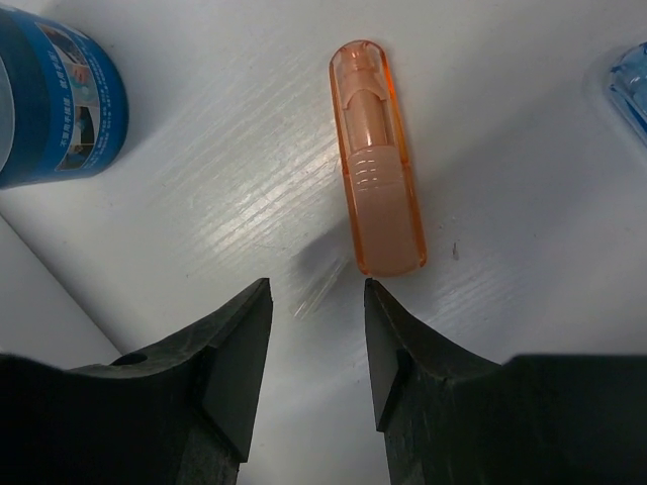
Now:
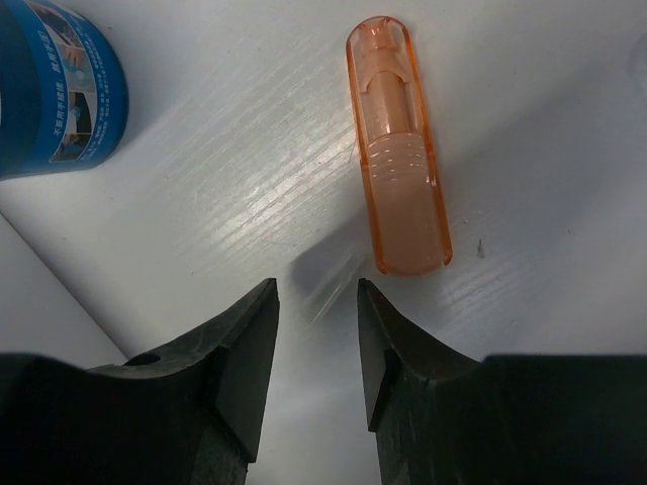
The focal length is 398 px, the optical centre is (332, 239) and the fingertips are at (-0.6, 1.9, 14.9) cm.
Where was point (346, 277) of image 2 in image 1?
[332, 278]
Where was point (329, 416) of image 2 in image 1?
[323, 410]
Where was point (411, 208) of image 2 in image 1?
[390, 215]
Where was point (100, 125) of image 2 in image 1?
[102, 136]
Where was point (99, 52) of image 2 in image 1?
[102, 69]
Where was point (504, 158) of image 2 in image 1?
[475, 169]
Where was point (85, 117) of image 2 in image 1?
[89, 129]
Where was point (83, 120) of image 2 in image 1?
[87, 132]
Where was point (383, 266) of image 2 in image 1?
[364, 267]
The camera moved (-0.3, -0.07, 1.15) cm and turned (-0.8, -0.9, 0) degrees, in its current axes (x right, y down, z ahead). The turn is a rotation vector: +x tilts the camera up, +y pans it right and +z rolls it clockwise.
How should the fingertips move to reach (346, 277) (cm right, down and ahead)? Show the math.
Match in image 1: (332, 278)
Lens distortion: small
Without the rotation = (332, 278) rotated by (0.8, 0.9, 0) degrees = (338, 272)
Disparity in x = 338 − 346 = -8 px, too small to triangulate
Depth by eye ≈ 15.4 cm
Right of the camera = (x − centre x) × depth ÷ focal length = (346 − 332) × 15.4 ÷ 398 = 0.5 cm
Down from the camera = (y − centre y) × depth ÷ focal length = (277 − 239) × 15.4 ÷ 398 = 1.5 cm
From the fingertips = (right, down, depth) − fingertips = (0.5, 1.5, 15.4) − (-0.6, 1.9, 14.9) = (1.1, -0.4, 0.5) cm
Would closing now pinch that exact spot? maybe
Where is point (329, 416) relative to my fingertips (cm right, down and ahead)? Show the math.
Match in image 1: (323, 410)
Lens distortion: small
Without the rotation = (323, 410) rotated by (0.8, 0.9, 0) degrees = (329, 403)
Disparity in y = 403 − 416 = -13 px
Pixels from centre = 403 − 239 = 164 px
Depth = (focal length × move down − pixels from centre × move ahead) ÷ disparity = (398 × (-0.07) − 164 × 1.15) ÷ (-13) = (-27.86 − 188.6) ÷ (-13) = -216.46 ÷ (-13) = 16.7 cm
Right of the camera = (x − centre x) × depth ÷ focal length = (329 − 332) × 16.7 ÷ 398 = -0.1 cm
Down from the camera = (y − centre y) × depth ÷ focal length = (416 − 239) × 16.7 ÷ 398 = 7.4 cm
From the fingertips = (right, down, depth) − fingertips = (-0.1, 7.4, 16.7) − (-0.6, 1.9, 14.9) = (0.5, 5.5, 1.8) cm
Would closing now pinch that exact spot? no
